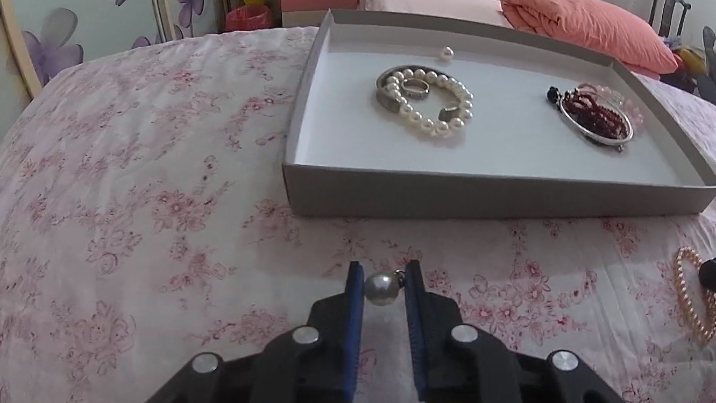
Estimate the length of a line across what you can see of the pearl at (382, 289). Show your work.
True size ~ 1.3 cm
Endpoints: (382, 271), (382, 305)
Size in pixels = 305 - 271 = 34 px
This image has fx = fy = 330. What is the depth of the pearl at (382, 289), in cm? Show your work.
Distance = focal length * true size / size in pixels = 330 * 1.3 / 34 = 12.6 cm
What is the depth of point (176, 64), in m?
0.263
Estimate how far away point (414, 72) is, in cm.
24.9
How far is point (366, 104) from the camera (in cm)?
22.6
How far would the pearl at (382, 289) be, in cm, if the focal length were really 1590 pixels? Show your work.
Distance = focal length * true size / size in pixels = 1590 * 1.3 / 34 = 60.8 cm
